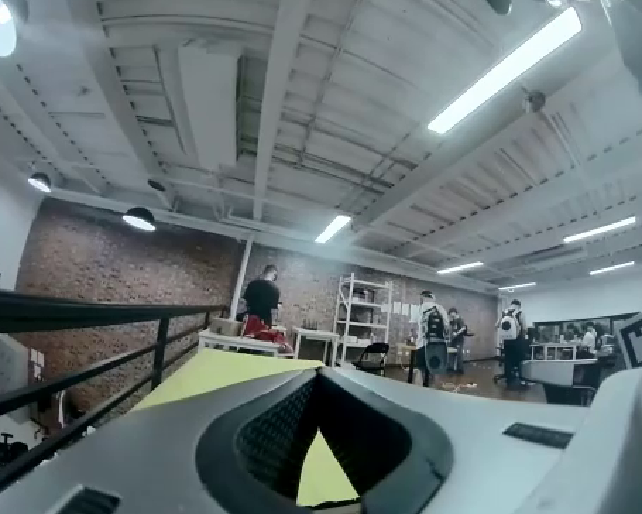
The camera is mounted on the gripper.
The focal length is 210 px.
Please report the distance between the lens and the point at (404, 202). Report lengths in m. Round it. Somewhere near 2.58 m.
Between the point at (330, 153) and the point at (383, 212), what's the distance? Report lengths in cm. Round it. ~113 cm
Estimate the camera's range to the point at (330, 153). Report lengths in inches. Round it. Close to 90 in.
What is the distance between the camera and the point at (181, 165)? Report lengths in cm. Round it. Roughly 262 cm.
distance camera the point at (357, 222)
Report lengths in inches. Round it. 139 in, roughly.
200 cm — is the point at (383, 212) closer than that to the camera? Nope
